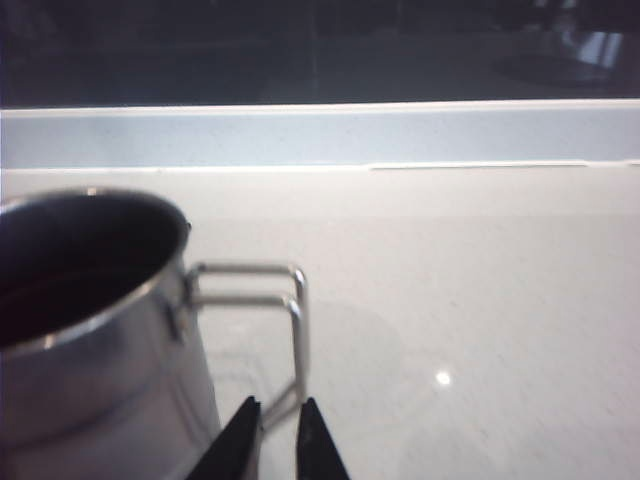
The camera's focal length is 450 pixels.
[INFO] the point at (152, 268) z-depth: 142 millimetres.
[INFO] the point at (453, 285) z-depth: 267 millimetres.
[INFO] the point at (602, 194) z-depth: 362 millimetres.
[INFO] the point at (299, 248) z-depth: 307 millimetres.
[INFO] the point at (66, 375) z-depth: 90 millimetres.
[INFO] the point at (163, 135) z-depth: 411 millimetres.
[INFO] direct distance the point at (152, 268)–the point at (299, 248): 169 millimetres.
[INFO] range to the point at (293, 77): 405 millimetres.
